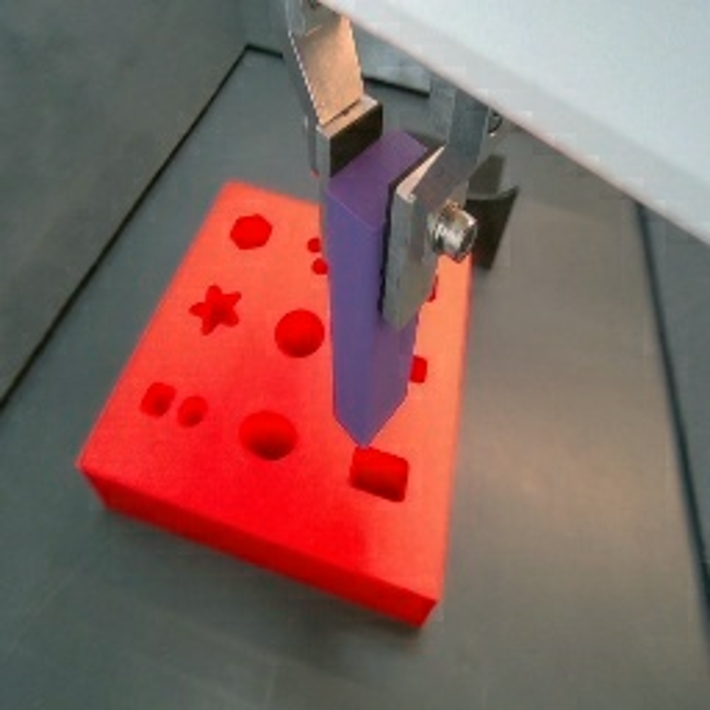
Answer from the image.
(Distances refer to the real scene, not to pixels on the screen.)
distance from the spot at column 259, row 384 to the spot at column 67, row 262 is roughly 218 millimeters
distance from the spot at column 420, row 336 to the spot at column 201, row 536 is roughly 189 millimeters
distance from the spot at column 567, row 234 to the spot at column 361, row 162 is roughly 428 millimeters
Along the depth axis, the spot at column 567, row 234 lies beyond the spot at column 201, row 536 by 190 millimeters.
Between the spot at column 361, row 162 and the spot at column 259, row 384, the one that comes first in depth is the spot at column 361, row 162.
